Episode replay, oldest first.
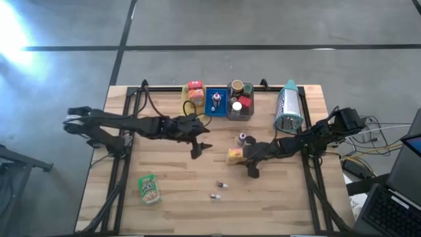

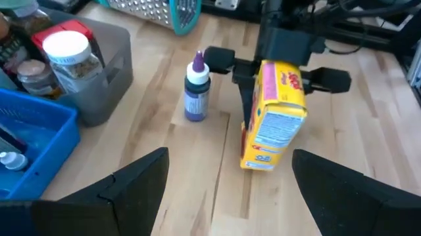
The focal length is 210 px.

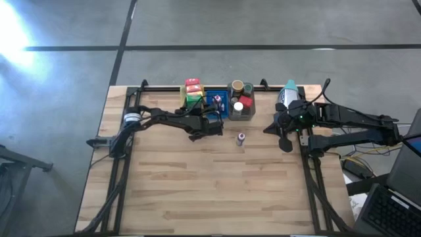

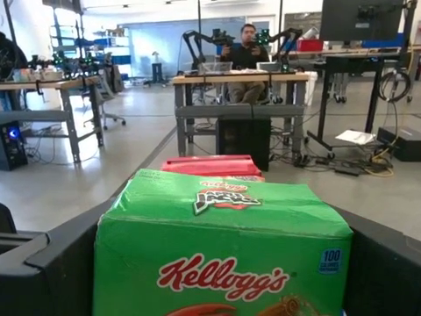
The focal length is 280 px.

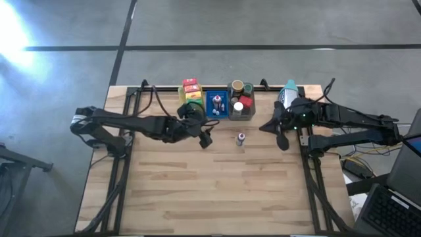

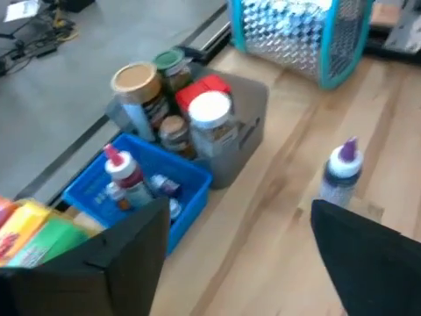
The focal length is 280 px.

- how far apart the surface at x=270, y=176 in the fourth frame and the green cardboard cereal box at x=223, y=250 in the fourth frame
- approx. 99 in
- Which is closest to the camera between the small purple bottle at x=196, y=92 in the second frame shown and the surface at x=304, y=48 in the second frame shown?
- the surface at x=304, y=48 in the second frame shown
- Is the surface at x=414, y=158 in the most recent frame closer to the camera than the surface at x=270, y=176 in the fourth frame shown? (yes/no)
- yes
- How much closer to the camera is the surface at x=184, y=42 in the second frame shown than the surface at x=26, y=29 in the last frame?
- 89 in
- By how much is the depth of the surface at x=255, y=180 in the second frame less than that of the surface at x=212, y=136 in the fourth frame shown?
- 125 in
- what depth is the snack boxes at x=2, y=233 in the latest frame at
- approx. 9 in
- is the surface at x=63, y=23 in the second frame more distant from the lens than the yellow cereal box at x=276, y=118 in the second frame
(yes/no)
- yes
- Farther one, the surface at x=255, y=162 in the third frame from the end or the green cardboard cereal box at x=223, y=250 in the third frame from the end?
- the surface at x=255, y=162 in the third frame from the end
